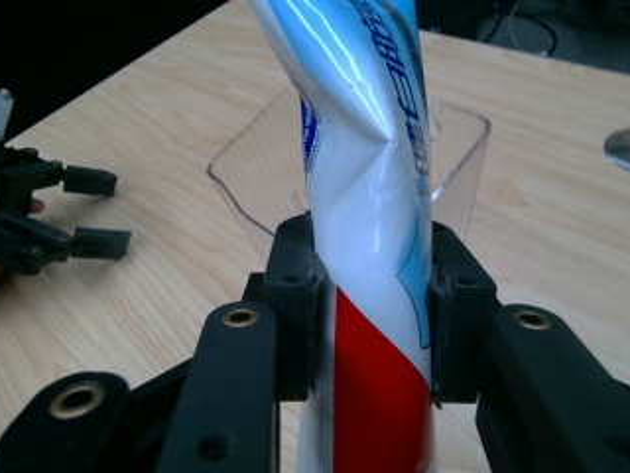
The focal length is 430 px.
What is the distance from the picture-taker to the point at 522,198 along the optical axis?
0.295 m

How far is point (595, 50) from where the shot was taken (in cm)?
136.8

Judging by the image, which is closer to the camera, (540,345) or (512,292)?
(540,345)

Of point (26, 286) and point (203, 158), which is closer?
point (26, 286)

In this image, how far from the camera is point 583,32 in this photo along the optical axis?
4.703ft

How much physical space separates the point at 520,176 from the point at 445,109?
0.465ft

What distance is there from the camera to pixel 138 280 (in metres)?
0.324

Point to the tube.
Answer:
[373, 198]

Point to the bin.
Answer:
(455, 148)

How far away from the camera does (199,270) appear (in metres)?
0.316

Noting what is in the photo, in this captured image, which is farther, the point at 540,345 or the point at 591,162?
the point at 591,162

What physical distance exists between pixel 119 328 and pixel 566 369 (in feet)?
0.983

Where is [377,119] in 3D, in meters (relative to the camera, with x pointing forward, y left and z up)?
(0.071, -0.010, 0.019)

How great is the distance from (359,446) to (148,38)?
0.856 metres

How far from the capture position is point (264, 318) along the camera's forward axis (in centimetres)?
7.2

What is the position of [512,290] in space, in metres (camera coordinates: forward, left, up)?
(0.255, -0.120, -0.033)

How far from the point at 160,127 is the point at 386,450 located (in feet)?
1.412

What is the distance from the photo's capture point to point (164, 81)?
502 millimetres

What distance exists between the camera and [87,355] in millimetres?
292
